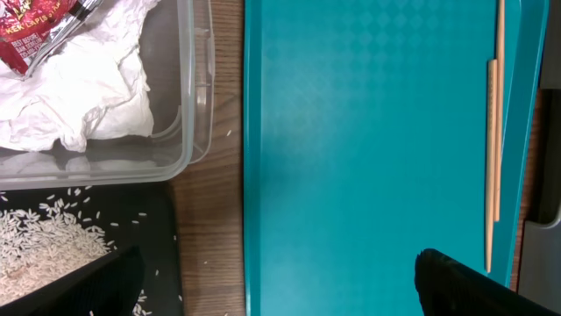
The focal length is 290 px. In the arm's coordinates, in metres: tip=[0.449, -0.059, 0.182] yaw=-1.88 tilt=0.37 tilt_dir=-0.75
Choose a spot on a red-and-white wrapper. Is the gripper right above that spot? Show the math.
Red-and-white wrapper: at (39, 22)
Spot straight below the gripper: (248, 171)
Error right in the picture ~ -0.154 m
Error up in the picture ~ 0.117 m
Picture right, in the arm's axes = (cos(yaw), sin(yaw)) = (cos(-1.88), sin(-1.88)) = (-0.304, -0.953)
Picture up, in the arm's axes = (-sin(yaw), cos(yaw)) = (0.953, -0.304)
Move = error right * picture right + error up * picture up = -0.154 * (-0.304, -0.953) + 0.117 * (0.953, -0.304) = (0.158, 0.111) m
New position = tip + move = (0.449, -0.059) + (0.158, 0.111) = (0.607, 0.052) m
Length of the move = sqrt(0.158**2 + 0.111**2) = 0.193 m
Lined up (within 0.02 m)? 0.193 >= 0.02, so no
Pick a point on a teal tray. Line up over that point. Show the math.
Teal tray: at (365, 80)
Spot straight below the gripper: (248, 171)
Error right in the picture ~ 0.114 m
Error up in the picture ~ 0.090 m
Picture right, in the arm's axes = (cos(yaw), sin(yaw)) = (cos(-1.88), sin(-1.88)) = (-0.304, -0.953)
Picture up, in the arm's axes = (-sin(yaw), cos(yaw)) = (0.953, -0.304)
Move = error right * picture right + error up * picture up = 0.114 * (-0.304, -0.953) + 0.090 * (0.953, -0.304) = (0.051, -0.136) m
New position = tip + move = (0.449, -0.059) + (0.051, -0.136) = (0.500, -0.195) m
Length of the move = sqrt(0.051**2 + (-0.136)**2) = 0.145 m
Lined up to begin with (within 0.02 m)? 0.145 >= 0.02, so no
